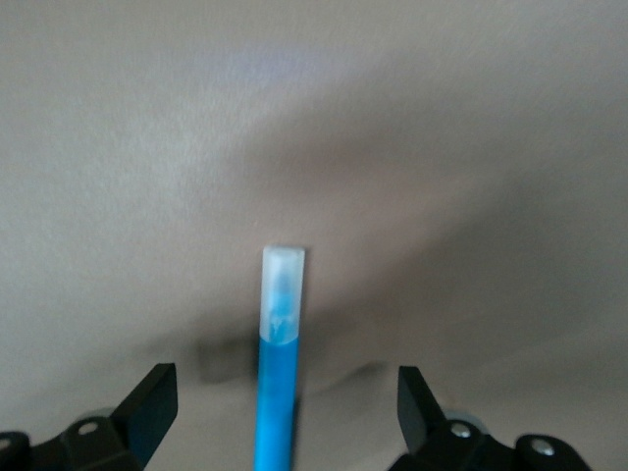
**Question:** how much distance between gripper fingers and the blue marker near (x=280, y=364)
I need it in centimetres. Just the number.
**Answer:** 1.6

